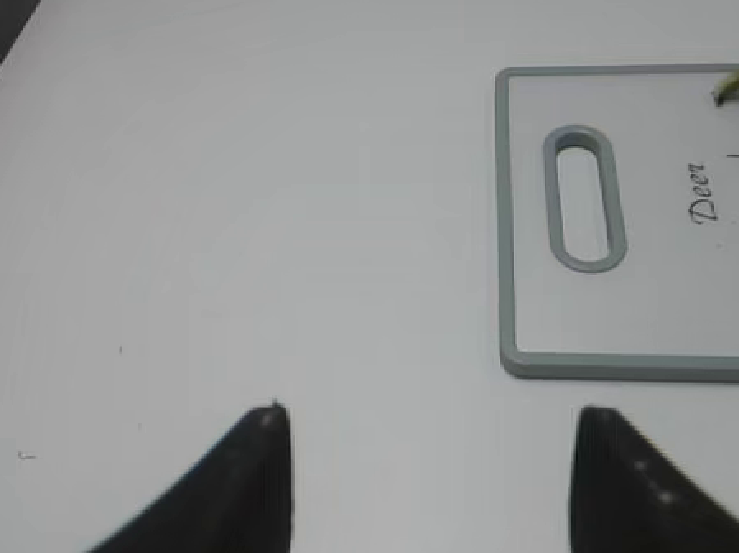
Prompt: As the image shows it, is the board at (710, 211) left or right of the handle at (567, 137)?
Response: right

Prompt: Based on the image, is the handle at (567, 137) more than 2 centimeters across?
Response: yes

